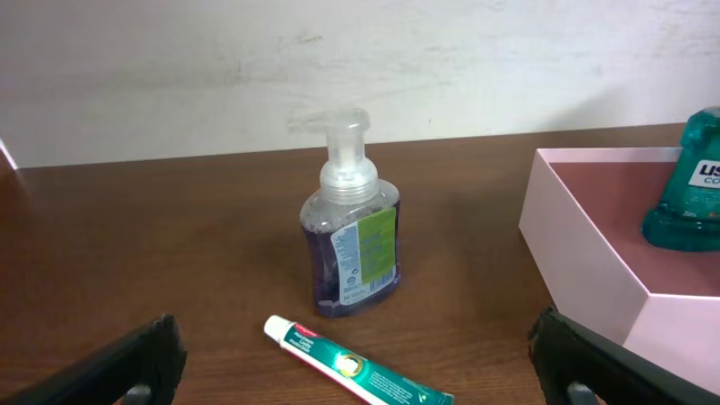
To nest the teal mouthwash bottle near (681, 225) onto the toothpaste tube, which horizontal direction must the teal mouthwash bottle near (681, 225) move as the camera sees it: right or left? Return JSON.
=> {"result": "left"}
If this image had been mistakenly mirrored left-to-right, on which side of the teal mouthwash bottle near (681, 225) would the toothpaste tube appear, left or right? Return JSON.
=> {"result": "right"}
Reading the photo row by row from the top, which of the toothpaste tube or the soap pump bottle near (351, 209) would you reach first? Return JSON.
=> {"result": "the soap pump bottle"}
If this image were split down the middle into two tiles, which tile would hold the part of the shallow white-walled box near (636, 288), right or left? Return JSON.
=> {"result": "right"}
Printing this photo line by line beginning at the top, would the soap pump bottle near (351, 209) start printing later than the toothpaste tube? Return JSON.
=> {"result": "no"}
